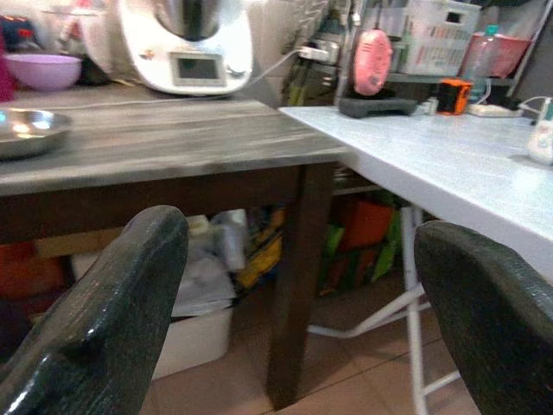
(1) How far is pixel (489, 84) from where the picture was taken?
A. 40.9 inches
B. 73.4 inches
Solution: A
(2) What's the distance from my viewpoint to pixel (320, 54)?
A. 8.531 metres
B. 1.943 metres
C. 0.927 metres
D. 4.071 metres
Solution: C
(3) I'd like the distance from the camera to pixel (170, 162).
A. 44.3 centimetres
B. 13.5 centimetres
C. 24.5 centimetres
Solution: A
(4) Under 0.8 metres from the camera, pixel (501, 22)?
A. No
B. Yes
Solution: A
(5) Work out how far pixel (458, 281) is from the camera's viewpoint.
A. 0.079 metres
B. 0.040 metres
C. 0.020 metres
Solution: A
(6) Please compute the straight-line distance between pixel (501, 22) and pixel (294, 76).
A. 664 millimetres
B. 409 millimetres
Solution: A
